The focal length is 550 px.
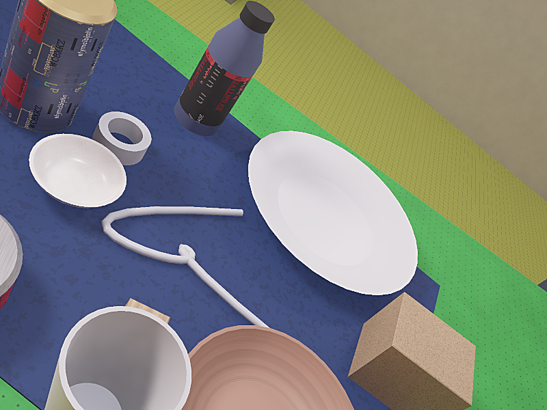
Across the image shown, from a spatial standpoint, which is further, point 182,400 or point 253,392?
point 253,392

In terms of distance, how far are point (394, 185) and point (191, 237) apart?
34.1cm

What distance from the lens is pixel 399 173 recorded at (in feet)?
8.908

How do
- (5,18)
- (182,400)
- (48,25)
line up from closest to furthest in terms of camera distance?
(182,400), (48,25), (5,18)

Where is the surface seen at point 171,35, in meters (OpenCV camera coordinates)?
(-0.123, -0.205, 0.672)

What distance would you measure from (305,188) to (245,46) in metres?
0.173

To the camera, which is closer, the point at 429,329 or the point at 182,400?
the point at 182,400

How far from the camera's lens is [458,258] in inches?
27.43

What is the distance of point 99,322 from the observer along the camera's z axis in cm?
30.9

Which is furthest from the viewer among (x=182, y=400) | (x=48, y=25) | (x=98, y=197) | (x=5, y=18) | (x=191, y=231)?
(x=5, y=18)

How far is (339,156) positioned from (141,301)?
0.327 metres

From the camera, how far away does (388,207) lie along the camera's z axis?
0.647 m

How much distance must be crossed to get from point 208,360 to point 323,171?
0.307m

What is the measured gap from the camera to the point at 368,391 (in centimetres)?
47.6

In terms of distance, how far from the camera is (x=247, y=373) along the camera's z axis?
1.368 ft

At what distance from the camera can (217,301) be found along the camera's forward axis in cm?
45.3

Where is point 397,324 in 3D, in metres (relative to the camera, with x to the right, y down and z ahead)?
(0.102, 0.099, 0.457)

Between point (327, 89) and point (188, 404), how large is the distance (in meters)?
2.635

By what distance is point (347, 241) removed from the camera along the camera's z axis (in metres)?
0.589

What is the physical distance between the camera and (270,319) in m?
0.470

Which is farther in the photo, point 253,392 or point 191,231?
point 191,231

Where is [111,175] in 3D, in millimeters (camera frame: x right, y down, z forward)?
(-136, -25, 463)

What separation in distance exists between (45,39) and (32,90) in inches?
1.92
